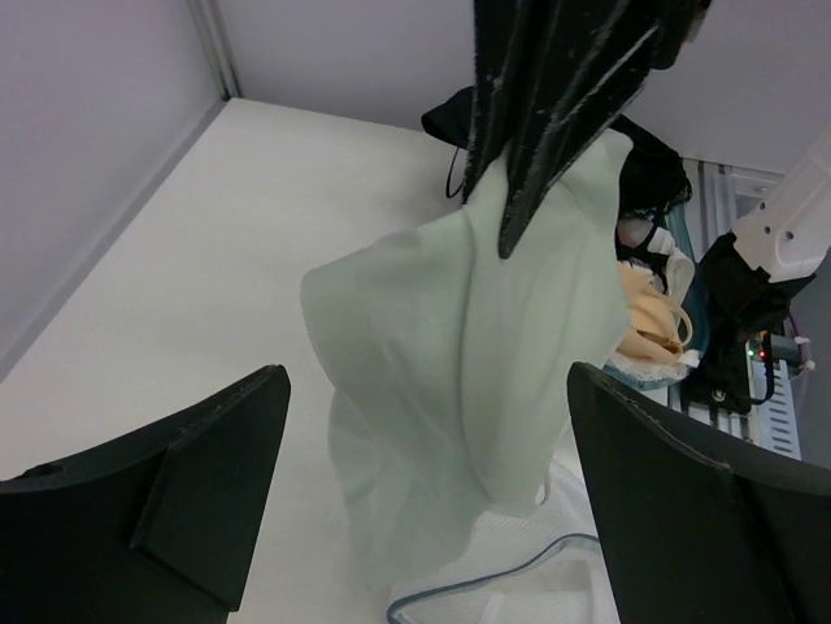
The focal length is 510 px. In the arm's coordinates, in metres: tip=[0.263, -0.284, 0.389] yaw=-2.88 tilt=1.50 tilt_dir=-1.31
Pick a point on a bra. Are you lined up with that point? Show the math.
Bra: at (468, 378)
Going straight down, the gripper lands at: (425, 378)
Error right in the picture: about 0.012 m
Error up in the picture: about -0.002 m
Picture right, in the arm's axes = (cos(yaw), sin(yaw)) = (cos(-2.88), sin(-2.88)) = (-0.966, -0.259)
Picture up, in the arm's axes = (-sin(yaw), cos(yaw)) = (0.259, -0.966)
Move = error right * picture right + error up * picture up = 0.012 * (-0.966, -0.259) + (-0.002) * (0.259, -0.966) = (-0.012, -0.001) m
Goal = tip + move = (0.263, -0.284) + (-0.012, -0.001) = (0.251, -0.285) m
Distance to move = sqrt((-0.012)^2 + (-0.001)^2) = 0.012 m
Lined up (within 0.02 m)? 0.012 < 0.02, so yes
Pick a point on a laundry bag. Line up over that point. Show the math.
Laundry bag: at (520, 586)
Going straight down, the gripper lands at: (425, 378)
Error right in the picture: about 0.068 m
Error up in the picture: about -0.008 m
Picture right, in the arm's axes = (cos(yaw), sin(yaw)) = (cos(-2.88), sin(-2.88)) = (-0.966, -0.259)
Picture up, in the arm's axes = (-sin(yaw), cos(yaw)) = (0.259, -0.966)
Move = error right * picture right + error up * picture up = 0.068 * (-0.966, -0.259) + (-0.008) * (0.259, -0.966) = (-0.068, -0.010) m
Goal = tip + move = (0.263, -0.284) + (-0.068, -0.010) = (0.195, -0.294) m
Distance to move = sqrt((-0.068)^2 + (-0.010)^2) = 0.069 m
Lined up before moving (within 0.02 m)? 0.069 >= 0.02, so no
